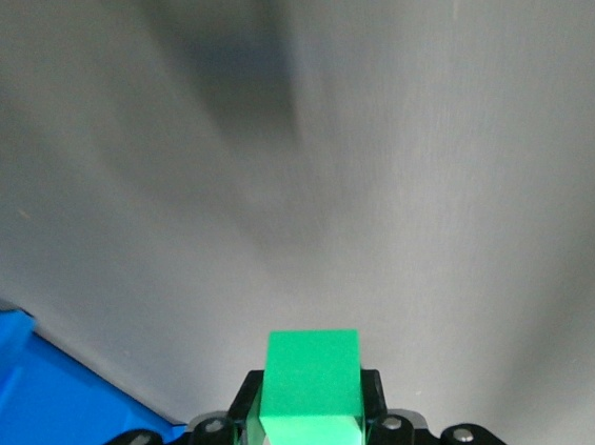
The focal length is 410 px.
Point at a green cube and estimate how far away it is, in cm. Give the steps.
Location: (312, 393)
Edges: (262, 392), (360, 389)
Size in pixels = sqrt((360 - 262)^2 + (392 - 389)^2) = 98 px
True size ≈ 3.4 cm
Distance from the camera = focal length * true size / size in pixels = 410 * 3.4 / 98 = 14.2 cm
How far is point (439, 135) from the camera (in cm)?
19.7
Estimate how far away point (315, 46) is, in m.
0.166
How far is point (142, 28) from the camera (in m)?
0.161
